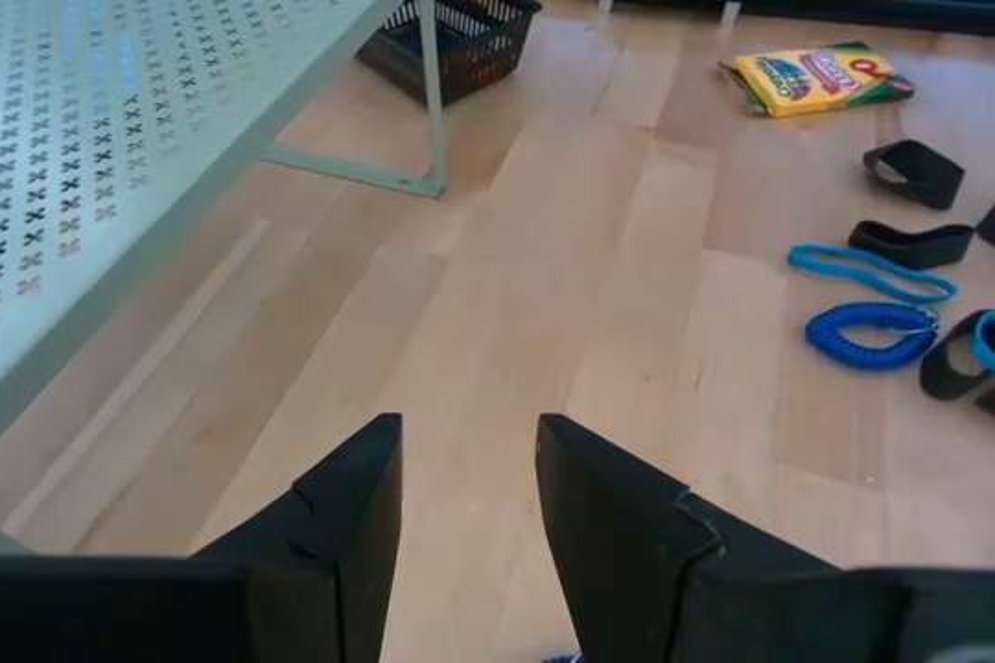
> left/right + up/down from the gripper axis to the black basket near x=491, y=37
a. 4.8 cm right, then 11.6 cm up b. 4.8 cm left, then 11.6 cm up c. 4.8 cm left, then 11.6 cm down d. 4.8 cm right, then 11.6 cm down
a. 4.8 cm right, then 11.6 cm up
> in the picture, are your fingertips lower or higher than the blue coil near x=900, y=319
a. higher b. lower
b. lower
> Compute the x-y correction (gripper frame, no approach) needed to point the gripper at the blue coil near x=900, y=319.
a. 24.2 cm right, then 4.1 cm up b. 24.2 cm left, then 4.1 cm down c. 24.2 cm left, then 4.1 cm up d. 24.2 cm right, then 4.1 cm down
d. 24.2 cm right, then 4.1 cm down
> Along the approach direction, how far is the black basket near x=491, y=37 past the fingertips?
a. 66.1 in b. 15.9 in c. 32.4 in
b. 15.9 in
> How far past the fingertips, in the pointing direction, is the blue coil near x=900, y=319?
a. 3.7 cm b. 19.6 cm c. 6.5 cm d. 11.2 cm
b. 19.6 cm
